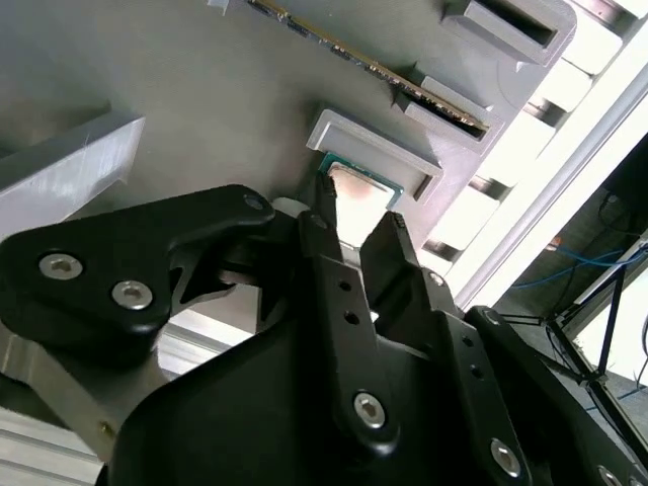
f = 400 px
Compared to the spot at (354, 384), how much farther from the lens is the spot at (225, 240)?
Options: 4 cm | 2 cm
-> 4 cm
Which of these two is further from the camera: the spot at (634, 266), the spot at (248, 89)?
Options: the spot at (634, 266) | the spot at (248, 89)
-> the spot at (634, 266)
Could you estimate how far the spot at (588, 194) is from the camera?
Options: 13 cm | 19 cm
-> 19 cm
Estimate how far the spot at (588, 194) lies from the spot at (65, 296) in the physical scene.
Options: 74 cm | 40 cm | 22 cm | 12 cm
-> 22 cm
